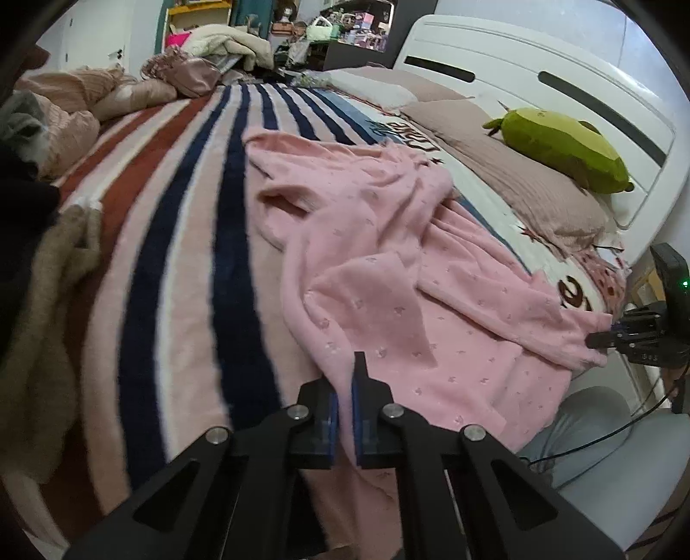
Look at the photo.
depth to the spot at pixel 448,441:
64 mm.
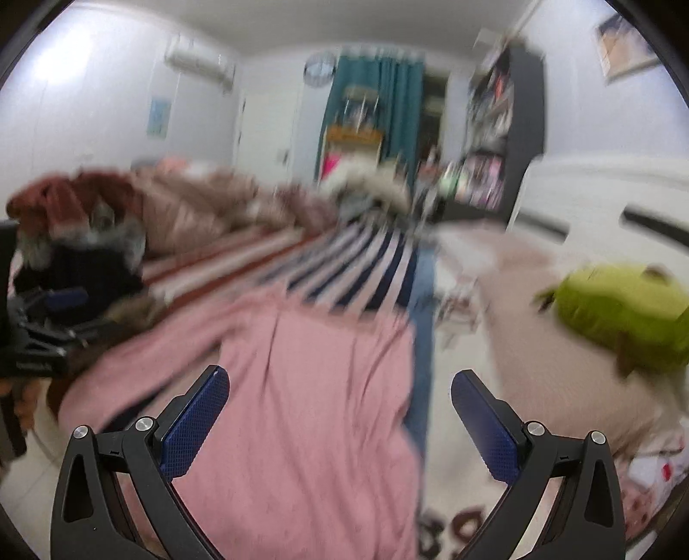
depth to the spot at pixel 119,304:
327 mm.
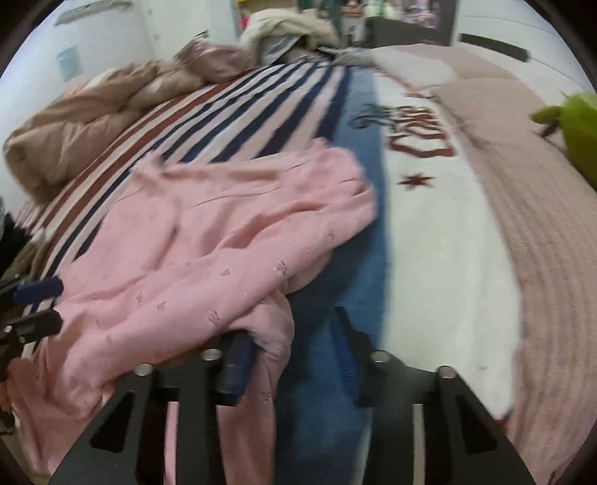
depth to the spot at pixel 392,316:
133 mm.
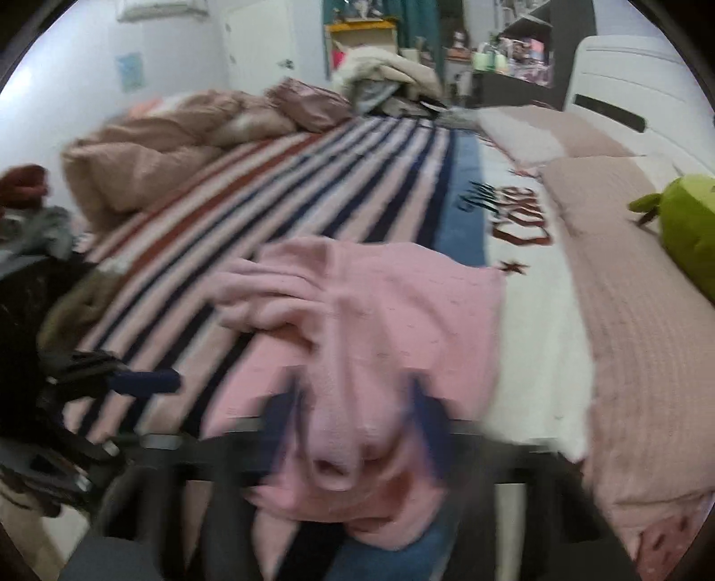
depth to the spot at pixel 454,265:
259 mm.
